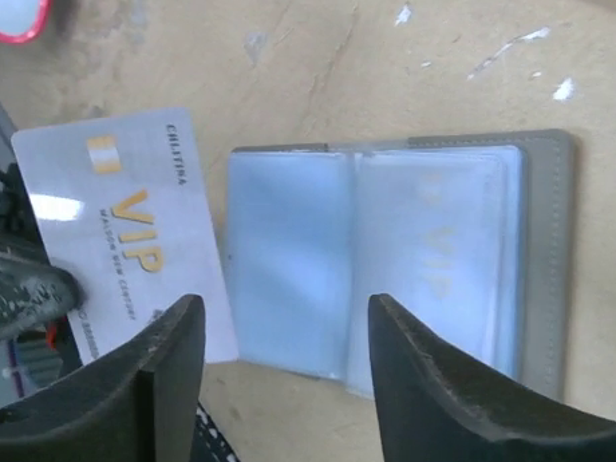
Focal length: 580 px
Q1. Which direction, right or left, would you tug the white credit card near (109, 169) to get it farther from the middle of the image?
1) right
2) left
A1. 2) left

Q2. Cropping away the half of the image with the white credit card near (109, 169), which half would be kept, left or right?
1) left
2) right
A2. 2) right

